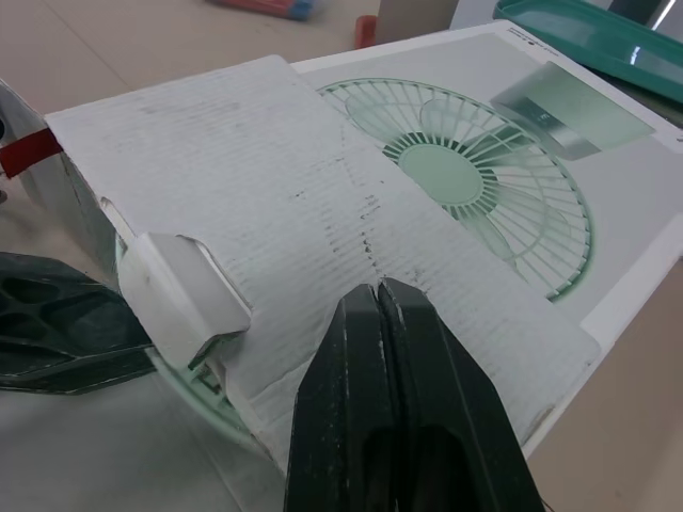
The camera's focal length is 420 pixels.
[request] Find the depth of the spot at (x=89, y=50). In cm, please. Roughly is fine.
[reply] approx. 32 cm
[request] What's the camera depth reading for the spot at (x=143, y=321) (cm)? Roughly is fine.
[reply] approx. 10 cm
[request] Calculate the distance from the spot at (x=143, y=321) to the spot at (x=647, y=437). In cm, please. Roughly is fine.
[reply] approx. 21 cm
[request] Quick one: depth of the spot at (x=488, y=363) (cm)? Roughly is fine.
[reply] approx. 10 cm
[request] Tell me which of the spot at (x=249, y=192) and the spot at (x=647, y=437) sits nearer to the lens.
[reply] the spot at (x=249, y=192)
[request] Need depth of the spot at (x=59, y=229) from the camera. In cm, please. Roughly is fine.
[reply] approx. 20 cm
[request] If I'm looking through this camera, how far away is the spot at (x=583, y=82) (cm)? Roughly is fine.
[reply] approx. 21 cm
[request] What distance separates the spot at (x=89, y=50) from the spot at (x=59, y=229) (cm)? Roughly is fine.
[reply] approx. 19 cm
